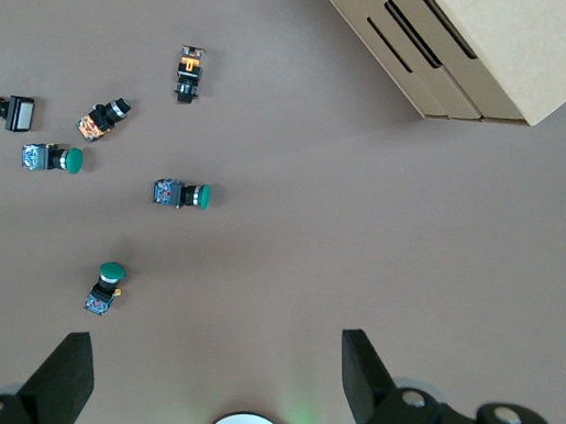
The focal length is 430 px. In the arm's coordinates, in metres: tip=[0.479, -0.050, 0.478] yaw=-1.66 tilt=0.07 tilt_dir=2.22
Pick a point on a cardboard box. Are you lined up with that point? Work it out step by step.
Cardboard box: at (474, 10)
Going straight down, the gripper lands at: (251, 170)
Offset right in the image ≈ 0.197 m
Offset up in the image ≈ 0.168 m
Image right, in the arm's axes = (cos(yaw), sin(yaw)) = (cos(-1.66), sin(-1.66)) = (-0.089, -0.996)
Image up, in the arm's axes = (-sin(yaw), cos(yaw)) = (0.996, -0.089)
Move = offset right · image right + offset up · image up = 0.197 · (-0.089, -0.996) + 0.168 · (0.996, -0.089) = (0.150, -0.211) m
New position = tip + move = (0.479, -0.050) + (0.150, -0.211) = (0.629, -0.261) m
Distance to move = √(0.150² + (-0.211)²) = 0.259 m
Lined up (within 0.02 m)? 0.259 ≥ 0.02, so no
